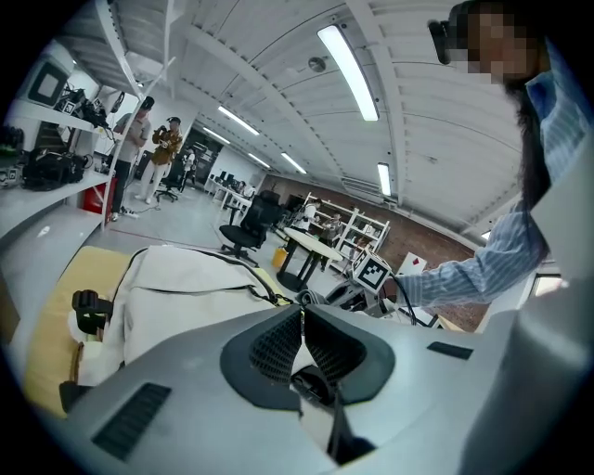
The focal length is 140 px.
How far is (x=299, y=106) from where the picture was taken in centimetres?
213.5

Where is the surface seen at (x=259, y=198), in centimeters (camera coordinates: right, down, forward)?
(-63.9, -58.4, 207.2)

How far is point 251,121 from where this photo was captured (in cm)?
319.8

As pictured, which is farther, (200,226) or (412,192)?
(412,192)

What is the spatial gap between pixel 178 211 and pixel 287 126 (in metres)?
3.192

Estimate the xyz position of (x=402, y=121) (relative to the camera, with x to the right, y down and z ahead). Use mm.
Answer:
(1388, -1578, 1339)

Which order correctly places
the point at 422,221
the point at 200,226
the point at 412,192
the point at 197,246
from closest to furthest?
the point at 197,246 < the point at 200,226 < the point at 412,192 < the point at 422,221

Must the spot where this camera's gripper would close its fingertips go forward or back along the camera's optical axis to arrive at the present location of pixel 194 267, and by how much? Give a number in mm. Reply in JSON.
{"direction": "forward", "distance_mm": 122}

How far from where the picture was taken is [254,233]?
2.023 meters

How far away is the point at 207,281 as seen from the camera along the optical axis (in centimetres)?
22.8

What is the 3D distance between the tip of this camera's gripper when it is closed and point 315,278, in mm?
2931

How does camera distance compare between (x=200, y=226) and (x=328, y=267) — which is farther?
(x=328, y=267)

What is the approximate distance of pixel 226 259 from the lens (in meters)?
0.346

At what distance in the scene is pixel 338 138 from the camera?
266.3 cm

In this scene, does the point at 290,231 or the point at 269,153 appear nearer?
the point at 290,231

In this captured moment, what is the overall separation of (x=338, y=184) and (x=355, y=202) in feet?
2.871

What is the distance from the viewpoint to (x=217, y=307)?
19.7 centimetres

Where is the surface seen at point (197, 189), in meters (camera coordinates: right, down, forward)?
(-3.620, -1.650, 4.115)

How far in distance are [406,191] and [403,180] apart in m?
0.635

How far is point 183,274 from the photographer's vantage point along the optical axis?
0.667 feet

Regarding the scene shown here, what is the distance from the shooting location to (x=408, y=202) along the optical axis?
134.29 inches

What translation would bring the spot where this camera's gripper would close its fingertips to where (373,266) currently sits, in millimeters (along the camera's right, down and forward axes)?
(147, 10, 167)

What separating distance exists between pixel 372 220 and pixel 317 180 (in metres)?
2.338

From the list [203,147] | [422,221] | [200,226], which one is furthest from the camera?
[203,147]

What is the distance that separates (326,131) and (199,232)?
3.241m

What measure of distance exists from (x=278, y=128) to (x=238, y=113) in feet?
4.183

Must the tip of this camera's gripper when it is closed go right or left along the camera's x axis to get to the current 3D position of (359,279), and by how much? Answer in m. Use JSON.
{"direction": "right", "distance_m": 0.116}
